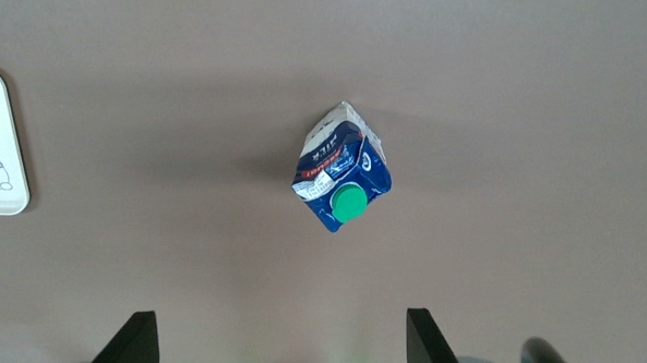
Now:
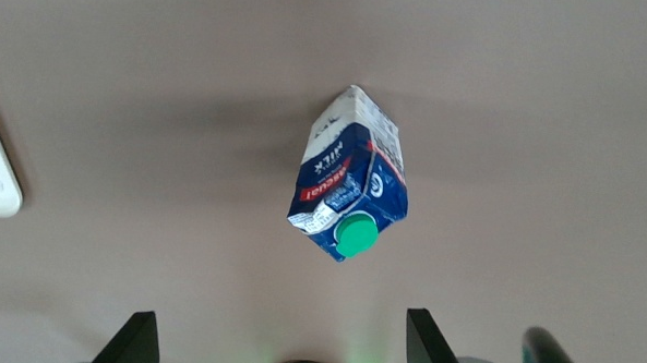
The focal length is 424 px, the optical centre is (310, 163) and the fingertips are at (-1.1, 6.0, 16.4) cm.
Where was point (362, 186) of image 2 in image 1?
[355, 157]
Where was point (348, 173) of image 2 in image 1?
[344, 146]
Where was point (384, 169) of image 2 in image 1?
[372, 152]
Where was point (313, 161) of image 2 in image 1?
[311, 154]
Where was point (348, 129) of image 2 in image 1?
[341, 125]
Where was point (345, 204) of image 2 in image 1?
[341, 172]
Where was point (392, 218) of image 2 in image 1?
[379, 191]
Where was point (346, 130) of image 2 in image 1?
[339, 126]
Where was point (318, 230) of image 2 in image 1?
[317, 195]
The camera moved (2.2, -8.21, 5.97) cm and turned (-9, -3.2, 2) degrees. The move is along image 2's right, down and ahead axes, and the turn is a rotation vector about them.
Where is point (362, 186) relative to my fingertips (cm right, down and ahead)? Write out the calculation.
Match in image 1: (355, 157)
Lens distortion: small
With the camera's turn undone = (355, 157) rotated by (9, 3.2, -2) degrees = (379, 87)
Parallax in y = 87 - 186 = -99 px
Pixels from centre = 87 - 163 = -76 px
Depth = (focal length * move down - pixels from centre * move ahead) / parallax = (424 * (-8.21) - (-76) * 5.97) / (-99) = (-3481.04 - (-453.72)) / (-99) = -3027.32 / (-99) = 30.6 cm
Right of the camera = (x - centre x) * depth / focal length = (362 - 310) * 30.6 / 424 = 3.8 cm
Down from the camera = (y - centre y) * depth / focal length = (186 - 163) * 30.6 / 424 = 1.7 cm
From the fingertips = (right, down, depth) - fingertips = (3.8, 1.7, 30.6) - (-1.1, 6.0, 16.4) = (4.9, -4.3, 14.2) cm
Is that point where the fingertips would close? no
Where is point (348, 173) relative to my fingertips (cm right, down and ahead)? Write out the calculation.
Match in image 1: (344, 146)
Lens distortion: small
With the camera's turn undone = (344, 146) rotated by (9, 3.2, -2) degrees = (367, 76)
Parallax in y = 76 - 173 = -97 px
Pixels from centre = 76 - 163 = -87 px
Depth = (focal length * move down - pixels from centre * move ahead) / parallax = (424 * (-8.21) - (-87) * 5.97) / (-97) = (-3481.04 - (-519.39)) / (-97) = -2961.65 / (-97) = 30.5 cm
Right of the camera = (x - centre x) * depth / focal length = (348 - 310) * 30.5 / 424 = 2.7 cm
Down from the camera = (y - centre y) * depth / focal length = (173 - 163) * 30.5 / 424 = 0.7 cm
From the fingertips = (right, down, depth) - fingertips = (2.7, 0.7, 30.5) - (-1.1, 6.0, 16.4) = (3.8, -5.3, 14.1) cm
Is that point where the fingertips would close? no
